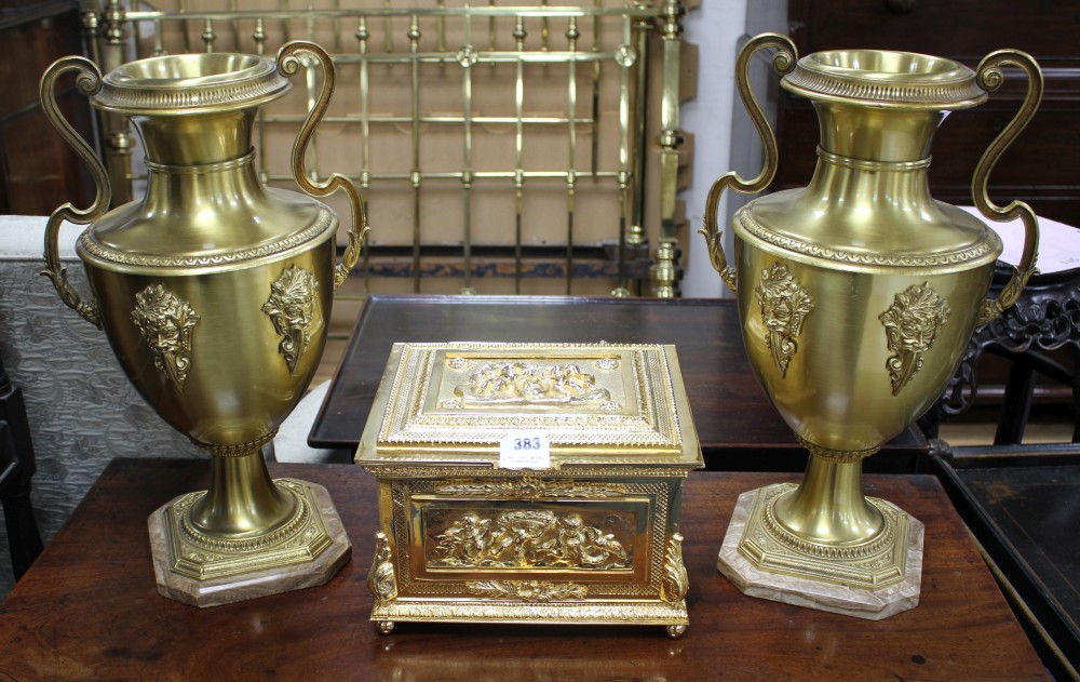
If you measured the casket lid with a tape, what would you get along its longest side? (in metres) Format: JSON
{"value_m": 0.27}

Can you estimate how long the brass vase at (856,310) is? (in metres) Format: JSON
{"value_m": 0.46}

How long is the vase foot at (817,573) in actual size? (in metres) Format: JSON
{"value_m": 0.18}

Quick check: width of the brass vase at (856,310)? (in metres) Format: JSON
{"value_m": 0.24}

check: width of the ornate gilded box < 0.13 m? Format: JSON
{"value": false}

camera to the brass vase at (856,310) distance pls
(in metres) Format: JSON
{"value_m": 1.28}

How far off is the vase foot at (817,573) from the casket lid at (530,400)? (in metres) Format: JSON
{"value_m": 0.30}

